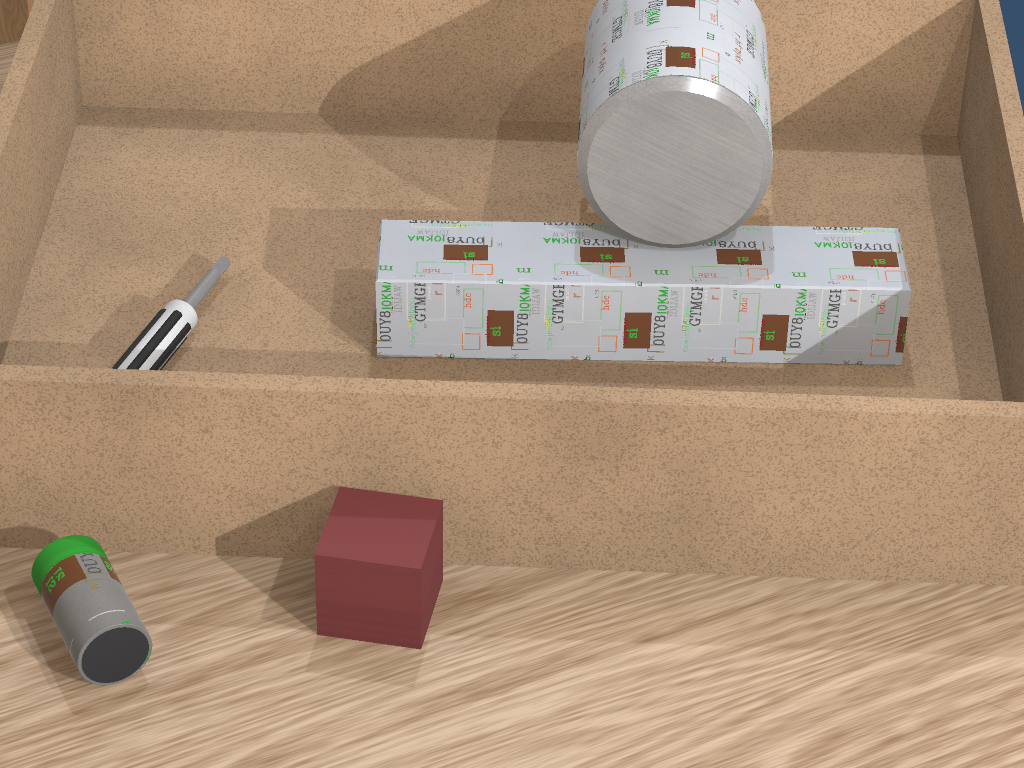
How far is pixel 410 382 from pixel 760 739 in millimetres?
167

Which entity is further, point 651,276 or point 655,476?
point 651,276

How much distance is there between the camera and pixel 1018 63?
9.441 ft

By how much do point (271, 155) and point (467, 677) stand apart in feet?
1.080

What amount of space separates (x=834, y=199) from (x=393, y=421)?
297 millimetres

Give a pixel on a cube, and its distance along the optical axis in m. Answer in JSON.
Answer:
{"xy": [379, 567], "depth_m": 0.894}

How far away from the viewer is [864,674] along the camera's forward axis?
90.7 cm

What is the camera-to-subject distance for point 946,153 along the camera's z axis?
1.162m

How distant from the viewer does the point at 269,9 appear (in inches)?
45.21

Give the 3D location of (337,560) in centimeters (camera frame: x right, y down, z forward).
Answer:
(-5.8, 5.9, 89.6)

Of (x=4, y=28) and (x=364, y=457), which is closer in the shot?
(x=364, y=457)

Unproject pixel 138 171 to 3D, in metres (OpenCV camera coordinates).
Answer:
(-0.158, -0.090, 1.140)

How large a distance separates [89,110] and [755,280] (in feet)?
1.081

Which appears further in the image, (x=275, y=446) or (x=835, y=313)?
(x=835, y=313)

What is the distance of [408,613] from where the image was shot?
2.967 ft

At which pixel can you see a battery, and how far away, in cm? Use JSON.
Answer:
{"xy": [91, 610], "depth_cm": 88.8}

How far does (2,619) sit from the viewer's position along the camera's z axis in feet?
3.024

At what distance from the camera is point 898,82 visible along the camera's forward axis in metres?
1.158

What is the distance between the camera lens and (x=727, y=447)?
0.911m
